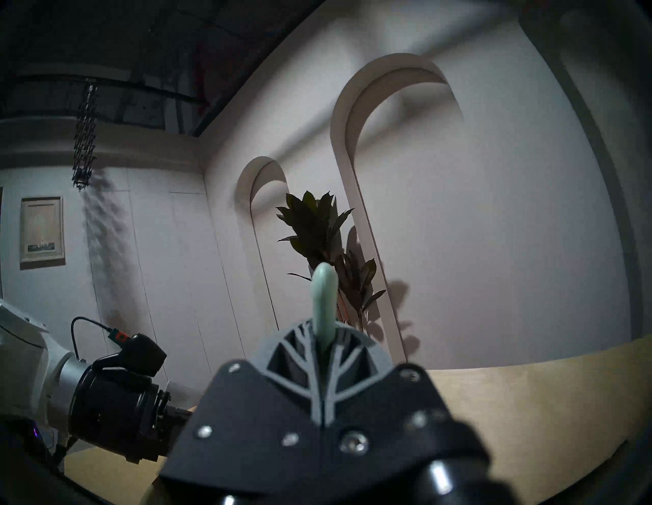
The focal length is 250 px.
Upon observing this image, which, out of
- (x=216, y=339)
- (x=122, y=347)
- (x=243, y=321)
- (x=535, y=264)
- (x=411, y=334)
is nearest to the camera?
(x=122, y=347)

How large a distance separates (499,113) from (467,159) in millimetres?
309

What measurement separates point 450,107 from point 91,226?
2792 millimetres

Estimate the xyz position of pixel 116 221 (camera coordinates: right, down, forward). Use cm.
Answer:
(-180.5, -27.9, 194.7)

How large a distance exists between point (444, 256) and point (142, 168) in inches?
108.62

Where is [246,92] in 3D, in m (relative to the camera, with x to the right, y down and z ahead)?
(-0.727, -1.537, 2.214)

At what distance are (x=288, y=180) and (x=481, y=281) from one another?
1515mm

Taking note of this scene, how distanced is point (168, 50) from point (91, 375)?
10.569 ft

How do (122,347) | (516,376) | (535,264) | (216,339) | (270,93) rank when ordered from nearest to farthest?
(122,347) < (516,376) < (535,264) < (270,93) < (216,339)

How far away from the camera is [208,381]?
84.48 inches

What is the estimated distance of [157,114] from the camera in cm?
285.2

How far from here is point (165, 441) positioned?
18.6 centimetres

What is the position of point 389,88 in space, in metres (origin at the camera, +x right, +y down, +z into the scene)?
(0.452, -1.108, 1.556)

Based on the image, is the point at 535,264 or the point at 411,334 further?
the point at 411,334

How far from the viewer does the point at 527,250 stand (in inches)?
42.00

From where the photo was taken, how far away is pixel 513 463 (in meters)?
0.178

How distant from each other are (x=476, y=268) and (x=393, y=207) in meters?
0.626

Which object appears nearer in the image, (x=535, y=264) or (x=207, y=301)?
(x=535, y=264)

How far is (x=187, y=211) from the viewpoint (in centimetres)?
247.6

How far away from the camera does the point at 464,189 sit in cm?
133.7

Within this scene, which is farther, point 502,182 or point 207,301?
point 207,301

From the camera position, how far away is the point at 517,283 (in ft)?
3.610

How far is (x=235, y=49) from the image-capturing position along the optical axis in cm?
228.2
